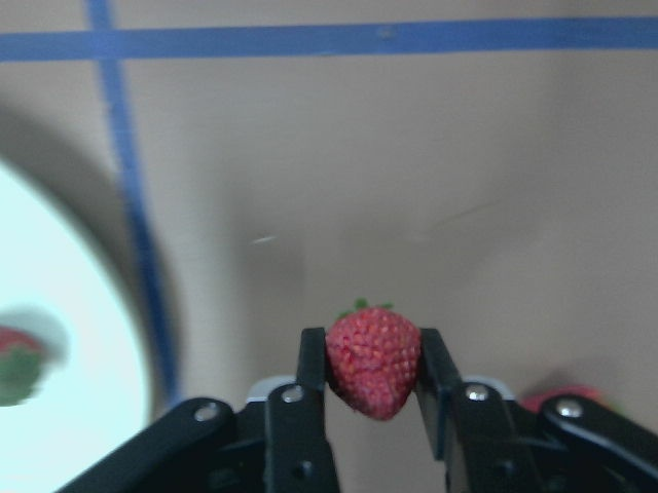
The distance from the camera to the point at (567, 248) is 7 in.
The straight-line distance between the point at (531, 109) and the point at (227, 234) is 5 in.
The distance from the camera to the point at (227, 234) is 7 in.
